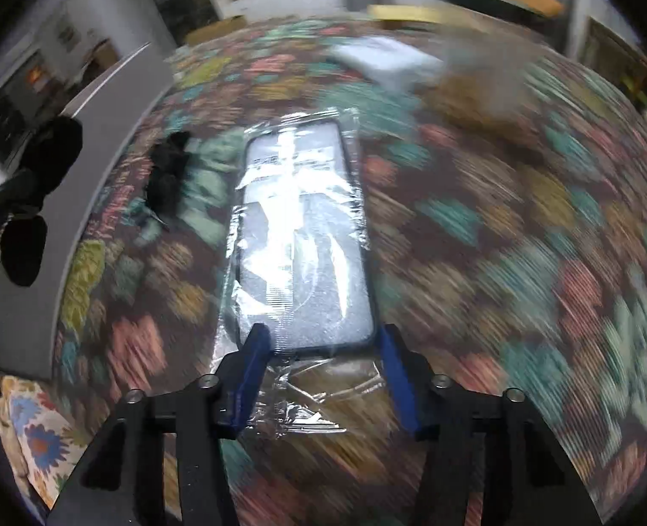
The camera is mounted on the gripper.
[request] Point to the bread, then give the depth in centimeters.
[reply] I'd need a view that shows the bread, and this one doesn't.
[request] Is there a bagged phone case in view? Reply YES or NO.
[reply] YES
